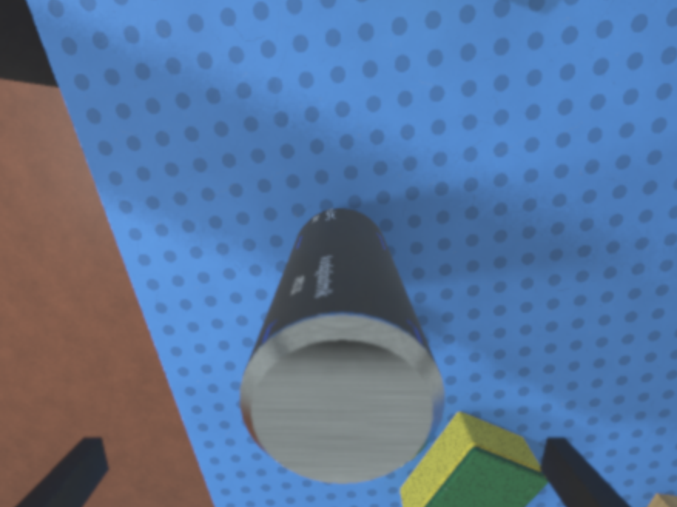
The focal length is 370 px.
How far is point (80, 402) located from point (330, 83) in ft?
3.976

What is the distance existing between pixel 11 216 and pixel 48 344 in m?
0.343

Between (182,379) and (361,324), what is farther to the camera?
(182,379)

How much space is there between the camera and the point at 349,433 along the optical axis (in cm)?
9.2

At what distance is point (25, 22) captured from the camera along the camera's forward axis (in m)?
0.352

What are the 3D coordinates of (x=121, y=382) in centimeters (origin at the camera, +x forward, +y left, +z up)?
(99.8, 59.9, -35.7)

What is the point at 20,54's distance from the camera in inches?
14.00

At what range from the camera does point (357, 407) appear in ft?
0.293

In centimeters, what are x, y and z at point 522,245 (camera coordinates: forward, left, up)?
(21.6, -10.7, 0.4)

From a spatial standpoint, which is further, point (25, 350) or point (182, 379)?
point (25, 350)

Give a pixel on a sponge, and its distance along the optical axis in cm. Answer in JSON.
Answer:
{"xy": [469, 486], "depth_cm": 22.8}

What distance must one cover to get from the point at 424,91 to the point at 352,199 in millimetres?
65

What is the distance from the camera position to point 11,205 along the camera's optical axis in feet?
2.770

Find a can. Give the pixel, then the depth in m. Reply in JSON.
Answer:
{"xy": [341, 359], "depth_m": 0.085}

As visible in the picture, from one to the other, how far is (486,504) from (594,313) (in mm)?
140

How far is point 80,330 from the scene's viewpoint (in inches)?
37.26

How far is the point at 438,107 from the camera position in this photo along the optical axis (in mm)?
193

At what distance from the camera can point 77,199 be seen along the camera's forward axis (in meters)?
0.840
